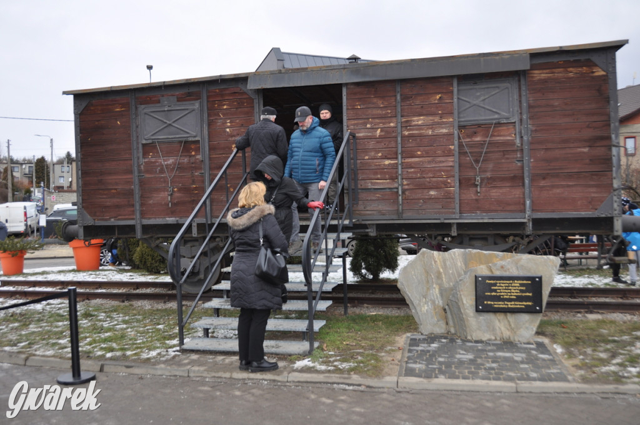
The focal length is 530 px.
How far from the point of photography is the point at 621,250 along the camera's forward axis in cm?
1009

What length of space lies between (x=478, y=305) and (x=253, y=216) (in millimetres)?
2926

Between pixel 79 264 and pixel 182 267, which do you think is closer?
pixel 182 267

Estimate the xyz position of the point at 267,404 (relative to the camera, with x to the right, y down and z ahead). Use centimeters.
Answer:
(-46, 167, 464)

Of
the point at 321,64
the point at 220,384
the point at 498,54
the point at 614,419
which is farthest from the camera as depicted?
the point at 321,64

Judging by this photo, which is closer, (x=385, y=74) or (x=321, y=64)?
(x=385, y=74)

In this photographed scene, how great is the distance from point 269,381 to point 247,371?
0.31 meters

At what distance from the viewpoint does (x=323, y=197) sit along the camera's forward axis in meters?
6.26

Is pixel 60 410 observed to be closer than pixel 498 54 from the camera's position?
Yes

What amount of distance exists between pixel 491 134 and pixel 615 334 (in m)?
3.19

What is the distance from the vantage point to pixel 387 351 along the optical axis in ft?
19.6

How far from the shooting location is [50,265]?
55.6ft

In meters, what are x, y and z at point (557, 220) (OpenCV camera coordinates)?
(3.53, 0.13, 7.90)

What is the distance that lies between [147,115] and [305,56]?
56.4ft

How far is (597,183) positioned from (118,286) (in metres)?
9.15

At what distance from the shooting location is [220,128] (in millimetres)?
9016

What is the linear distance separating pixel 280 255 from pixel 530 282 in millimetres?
3036

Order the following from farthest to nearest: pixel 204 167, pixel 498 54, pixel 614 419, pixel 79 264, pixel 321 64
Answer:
pixel 321 64 → pixel 79 264 → pixel 204 167 → pixel 498 54 → pixel 614 419

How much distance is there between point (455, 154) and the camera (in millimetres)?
8031

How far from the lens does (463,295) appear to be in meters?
6.38

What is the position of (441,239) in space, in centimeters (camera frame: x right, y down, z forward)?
(198, 43, 866)

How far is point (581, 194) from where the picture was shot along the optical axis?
7.62 m

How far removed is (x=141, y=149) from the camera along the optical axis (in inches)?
368
